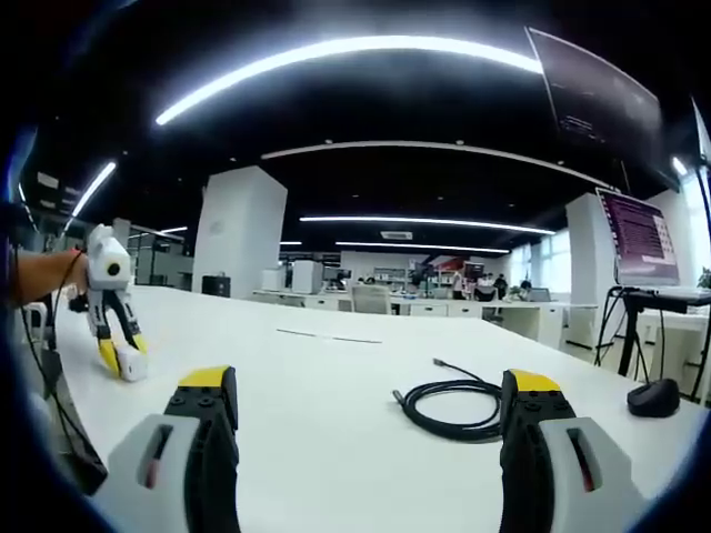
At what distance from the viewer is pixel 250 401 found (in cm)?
21.4

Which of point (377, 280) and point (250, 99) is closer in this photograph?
point (250, 99)

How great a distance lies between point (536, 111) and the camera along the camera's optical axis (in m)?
1.63

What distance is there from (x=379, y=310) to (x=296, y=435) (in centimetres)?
202.8

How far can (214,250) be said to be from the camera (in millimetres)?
2946

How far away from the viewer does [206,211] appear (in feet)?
10.11

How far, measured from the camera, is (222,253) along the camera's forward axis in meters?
2.92

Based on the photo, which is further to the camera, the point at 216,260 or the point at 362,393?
the point at 216,260

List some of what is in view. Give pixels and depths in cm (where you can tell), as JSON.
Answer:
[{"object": "stiff Type-C plug", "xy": [440, 362], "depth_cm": 39.9}, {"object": "cable", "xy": [450, 405]}, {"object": "white desk", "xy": [332, 422], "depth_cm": 20.0}]

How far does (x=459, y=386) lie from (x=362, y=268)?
5.03 metres

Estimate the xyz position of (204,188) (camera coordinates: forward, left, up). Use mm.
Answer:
(3417, 3049, 1571)

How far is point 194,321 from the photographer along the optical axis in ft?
1.80

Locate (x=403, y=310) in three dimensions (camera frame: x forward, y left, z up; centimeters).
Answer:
(256.0, -40.3, -42.8)

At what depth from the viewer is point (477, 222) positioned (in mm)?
4768

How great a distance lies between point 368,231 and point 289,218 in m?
1.94

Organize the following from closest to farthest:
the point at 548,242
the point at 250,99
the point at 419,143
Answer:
the point at 250,99 < the point at 419,143 < the point at 548,242

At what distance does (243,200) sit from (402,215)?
3246 mm

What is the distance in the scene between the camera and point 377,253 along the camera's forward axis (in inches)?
207.74
